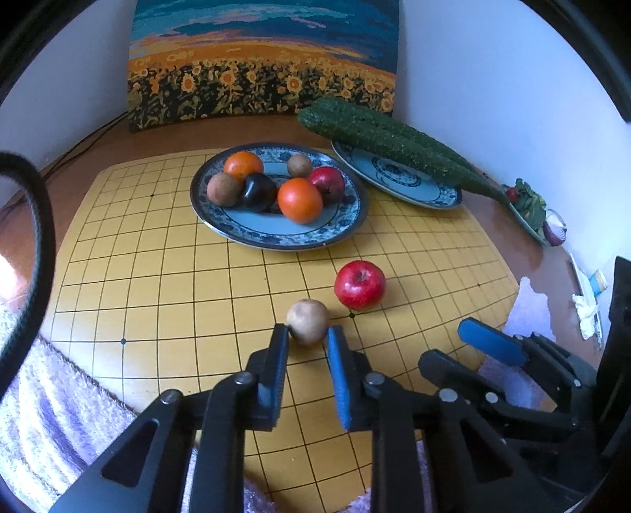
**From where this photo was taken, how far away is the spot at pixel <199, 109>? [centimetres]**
28.9

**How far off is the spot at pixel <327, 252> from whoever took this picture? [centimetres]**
17.3

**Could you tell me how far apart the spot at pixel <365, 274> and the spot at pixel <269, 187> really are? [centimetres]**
9.2

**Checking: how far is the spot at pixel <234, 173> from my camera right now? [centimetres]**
17.1

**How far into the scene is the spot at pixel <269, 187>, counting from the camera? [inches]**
6.5

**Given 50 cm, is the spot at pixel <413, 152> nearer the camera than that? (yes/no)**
yes

